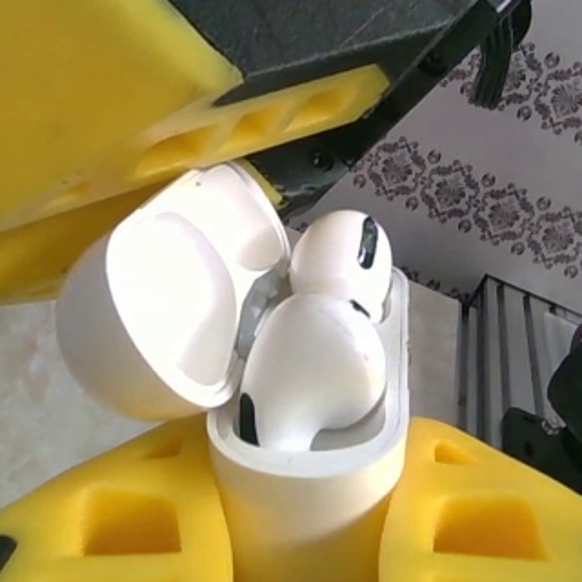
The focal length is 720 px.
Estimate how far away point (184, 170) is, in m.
0.10
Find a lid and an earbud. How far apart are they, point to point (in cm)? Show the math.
Lid: at (153, 297), depth ≈ 7.3 cm
Earbud: at (315, 370), depth ≈ 7.0 cm
Difference across the image ≈ 1.8 cm
Depth difference = 7.3 − 7.0 = 0.3 cm
Distance = √(difference across the image² + depth difference²) = √(1.8² + 0.3²) = 1.8 cm
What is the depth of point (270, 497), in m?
0.07
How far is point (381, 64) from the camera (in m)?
0.10
